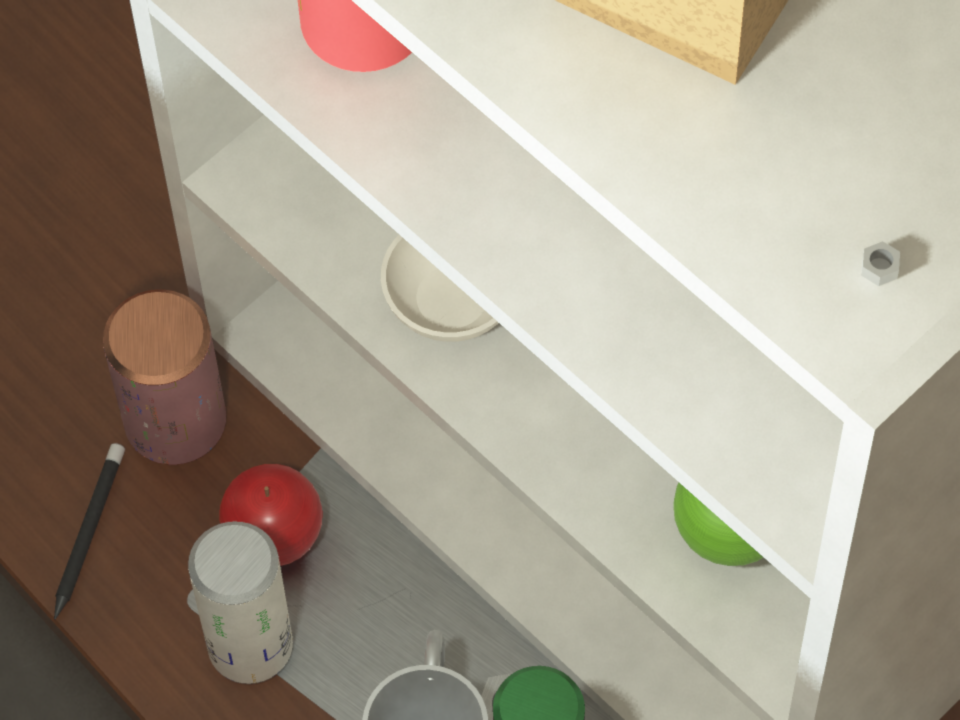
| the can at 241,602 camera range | 6.3 ft |
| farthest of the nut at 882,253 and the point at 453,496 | The point at 453,496 |
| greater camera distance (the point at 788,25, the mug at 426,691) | The mug at 426,691 |
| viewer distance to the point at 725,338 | 5.5 ft |
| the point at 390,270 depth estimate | 6.2 ft |
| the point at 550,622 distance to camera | 6.7 ft |
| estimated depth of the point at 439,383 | 6.2 ft |
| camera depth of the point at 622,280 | 5.5 ft |
